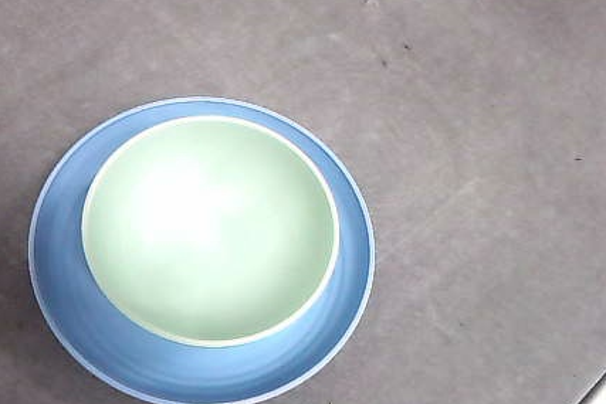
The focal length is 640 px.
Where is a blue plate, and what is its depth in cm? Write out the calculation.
Location: (158, 370)
Edges: (29, 253), (373, 253)
Apparent size = 373 − 29 = 344 px
Actual size ≈ 20.1 cm
Distance from the camera = focal length × actual size / apparent size = 640 × 20.1 / 344 = 37.4 cm
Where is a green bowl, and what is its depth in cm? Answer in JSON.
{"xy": [212, 224], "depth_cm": 40.3}
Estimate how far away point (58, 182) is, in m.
0.39
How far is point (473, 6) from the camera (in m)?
0.51
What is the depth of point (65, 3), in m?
0.46
